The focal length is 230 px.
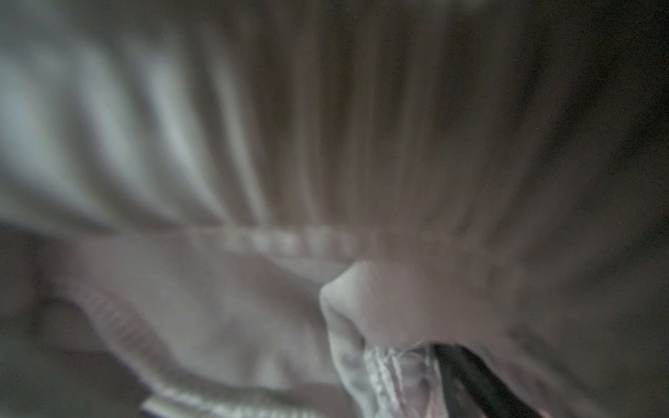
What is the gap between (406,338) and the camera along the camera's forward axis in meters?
0.076

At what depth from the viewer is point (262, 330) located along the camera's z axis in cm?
7.8

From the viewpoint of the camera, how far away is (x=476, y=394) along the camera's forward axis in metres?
0.076

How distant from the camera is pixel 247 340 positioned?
0.256ft

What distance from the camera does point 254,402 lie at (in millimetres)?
79
